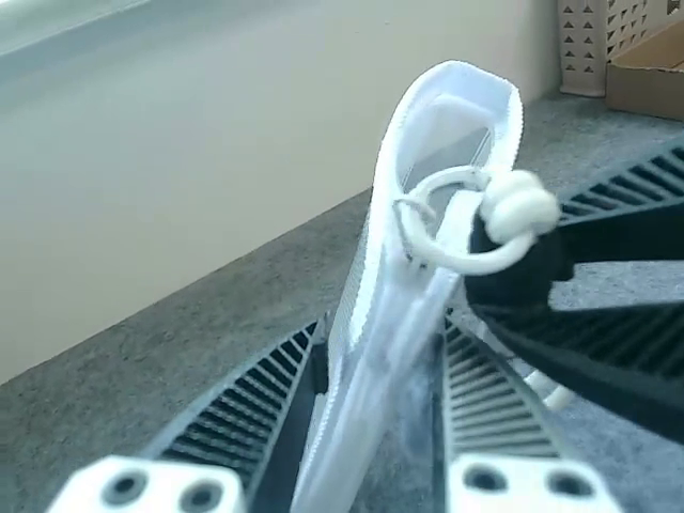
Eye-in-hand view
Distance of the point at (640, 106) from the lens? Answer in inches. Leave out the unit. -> 22.2
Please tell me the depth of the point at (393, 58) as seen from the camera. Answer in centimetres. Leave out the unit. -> 52.4
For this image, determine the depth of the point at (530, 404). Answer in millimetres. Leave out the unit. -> 91
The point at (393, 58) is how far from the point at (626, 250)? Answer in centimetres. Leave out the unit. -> 46.7
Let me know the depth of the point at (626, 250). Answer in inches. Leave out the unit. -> 4.3
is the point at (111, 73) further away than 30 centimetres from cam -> yep
